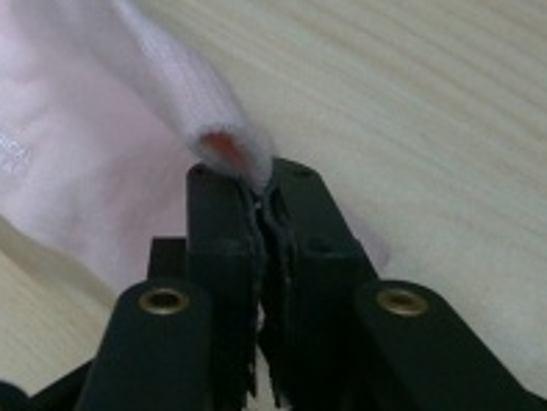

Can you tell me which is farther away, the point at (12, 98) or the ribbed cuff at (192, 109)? the point at (12, 98)
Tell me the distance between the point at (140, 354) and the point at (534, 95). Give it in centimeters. 14.6 centimeters
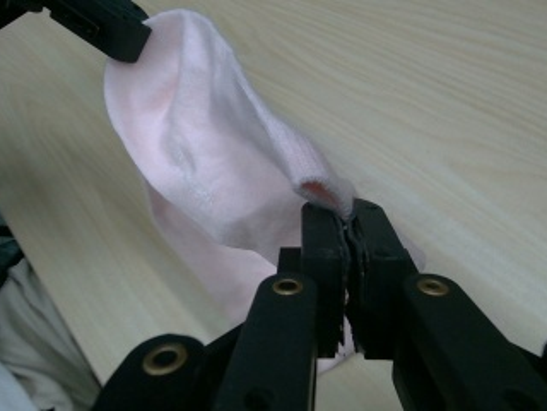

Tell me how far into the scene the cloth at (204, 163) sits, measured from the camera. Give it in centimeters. 16.1 centimeters
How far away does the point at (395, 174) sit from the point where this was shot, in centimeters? 23.7 centimeters
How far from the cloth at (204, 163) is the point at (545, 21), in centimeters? 28.9 centimeters
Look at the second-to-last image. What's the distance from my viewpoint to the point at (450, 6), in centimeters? 18.3 centimeters
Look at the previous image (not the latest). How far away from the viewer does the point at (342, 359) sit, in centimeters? 7.8 centimeters
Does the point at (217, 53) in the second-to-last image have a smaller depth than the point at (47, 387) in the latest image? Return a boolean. true
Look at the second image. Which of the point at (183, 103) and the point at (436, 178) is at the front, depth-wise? the point at (183, 103)
